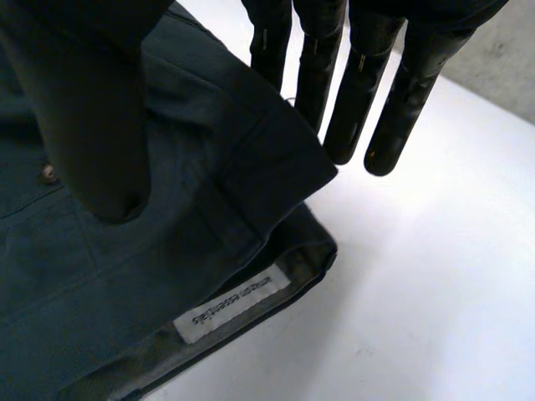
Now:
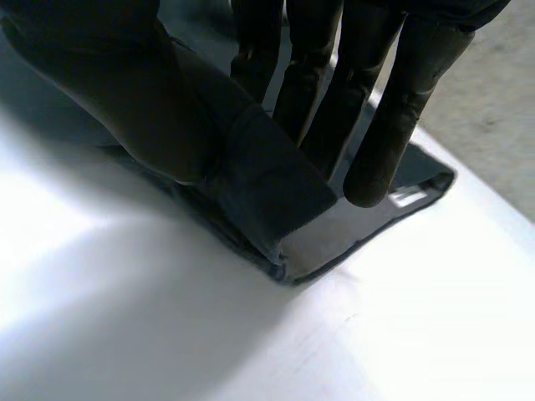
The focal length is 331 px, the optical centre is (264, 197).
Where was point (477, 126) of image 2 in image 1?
[487, 53]
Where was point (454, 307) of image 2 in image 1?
[447, 250]
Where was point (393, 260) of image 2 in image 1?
[382, 218]
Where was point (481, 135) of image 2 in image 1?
[492, 61]
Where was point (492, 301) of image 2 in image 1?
[494, 236]
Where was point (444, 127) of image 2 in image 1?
[452, 62]
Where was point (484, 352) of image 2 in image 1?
[475, 285]
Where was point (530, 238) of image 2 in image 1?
out of view
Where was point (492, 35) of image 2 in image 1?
out of view
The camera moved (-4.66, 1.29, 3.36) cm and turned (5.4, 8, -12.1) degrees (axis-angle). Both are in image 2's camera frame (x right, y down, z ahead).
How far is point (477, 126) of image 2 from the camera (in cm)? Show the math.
Same point in image 1: (487, 53)
Lens distortion: small
Corrected for the turn = (487, 53) rotated by (-5.4, -8, 12.1) degrees = (439, 138)
Disparity in x = 439 - 477 = -38 px
Pixels from centre = 439 - 264 = 175 px
Depth = (focal length × move right - pixels from centre × move ahead) / disparity = (331 × (-4.66) - 175 × 3.36) / (-38) = (-1542.46 - 588) / (-38) = -2130.46 / (-38) = 56.1 cm
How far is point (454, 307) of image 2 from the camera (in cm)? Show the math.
Same point in image 1: (447, 250)
Lens distortion: small
Corrected for the turn = (447, 250) rotated by (-5.4, -8, 12.1) degrees = (377, 309)
Disparity in x = 377 - 454 = -77 px
Pixels from centre = 377 - 264 = 113 px
Depth = (focal length × move right - pixels from centre × move ahead) / disparity = (331 × (-4.66) - 113 × 3.36) / (-77) = (-1542.46 - 379.68) / (-77) = -1922.14 / (-77) = 25.0 cm
